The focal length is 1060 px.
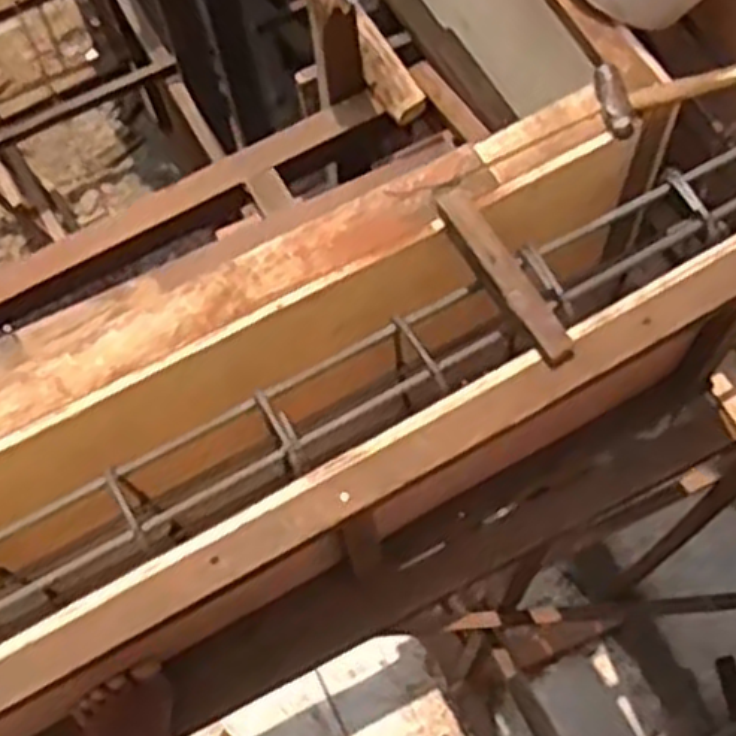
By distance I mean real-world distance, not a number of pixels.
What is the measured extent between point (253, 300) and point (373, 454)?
0.652 feet

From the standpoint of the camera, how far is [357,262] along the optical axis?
1.05 meters

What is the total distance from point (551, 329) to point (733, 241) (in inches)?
8.45

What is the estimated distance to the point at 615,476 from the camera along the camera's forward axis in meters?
1.40

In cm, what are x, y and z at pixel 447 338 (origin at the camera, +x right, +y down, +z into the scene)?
(9.1, -3.4, 119.8)

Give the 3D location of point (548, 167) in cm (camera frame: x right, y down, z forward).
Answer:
(18.7, -20.7, 108.2)

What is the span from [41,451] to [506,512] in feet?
1.96

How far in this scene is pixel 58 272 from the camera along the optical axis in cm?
151.3

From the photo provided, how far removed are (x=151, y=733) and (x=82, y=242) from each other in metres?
0.68

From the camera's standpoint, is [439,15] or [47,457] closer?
[47,457]

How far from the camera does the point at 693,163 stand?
117.3cm

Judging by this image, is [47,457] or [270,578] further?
[270,578]

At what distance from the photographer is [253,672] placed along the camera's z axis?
1.30 m

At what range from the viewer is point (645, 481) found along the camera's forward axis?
139.9 centimetres

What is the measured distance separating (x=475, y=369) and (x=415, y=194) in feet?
0.61

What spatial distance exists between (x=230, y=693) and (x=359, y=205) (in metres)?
0.63

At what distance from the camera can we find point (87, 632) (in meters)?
0.93

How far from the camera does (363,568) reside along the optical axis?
129.8cm

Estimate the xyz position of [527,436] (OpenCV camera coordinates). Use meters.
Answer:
(0.201, 0.086, 1.319)

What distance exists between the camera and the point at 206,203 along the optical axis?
159.3cm

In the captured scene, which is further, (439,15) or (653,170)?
(439,15)

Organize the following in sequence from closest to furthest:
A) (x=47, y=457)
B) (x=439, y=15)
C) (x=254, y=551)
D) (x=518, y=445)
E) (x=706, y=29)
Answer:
(x=254, y=551)
(x=47, y=457)
(x=706, y=29)
(x=518, y=445)
(x=439, y=15)

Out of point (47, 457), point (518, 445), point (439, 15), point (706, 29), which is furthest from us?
point (439, 15)
